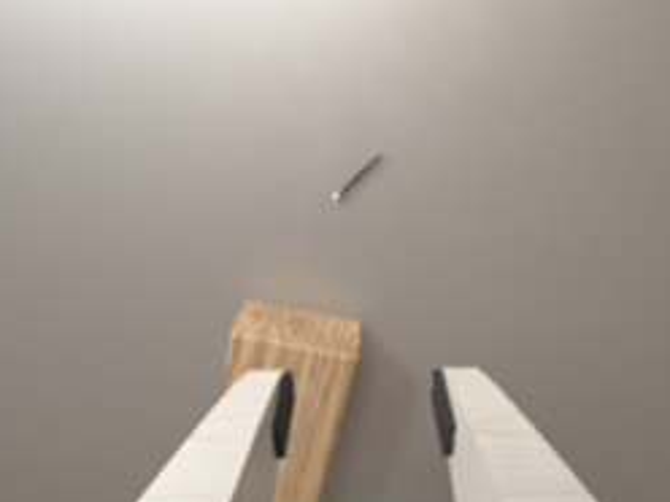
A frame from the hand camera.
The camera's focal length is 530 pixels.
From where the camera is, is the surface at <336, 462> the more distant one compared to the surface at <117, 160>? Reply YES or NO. YES
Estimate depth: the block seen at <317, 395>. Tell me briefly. The block seen at <317, 395> sits 23.7 cm from the camera.
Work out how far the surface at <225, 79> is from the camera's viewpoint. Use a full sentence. The z-distance from the camera to the surface at <225, 79> is 22.7 cm.
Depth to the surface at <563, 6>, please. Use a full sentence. The camera is separated from the surface at <563, 6> by 20.8 cm.
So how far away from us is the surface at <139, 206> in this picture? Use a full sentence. Judging by eye, the surface at <139, 206> is 24.8 cm from the camera.
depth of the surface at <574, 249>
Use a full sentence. Looking through the camera, the surface at <574, 249> is about 24.0 cm away.
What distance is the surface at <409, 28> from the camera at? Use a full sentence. In this image, the depth of the surface at <409, 28> is roughly 21.5 cm.
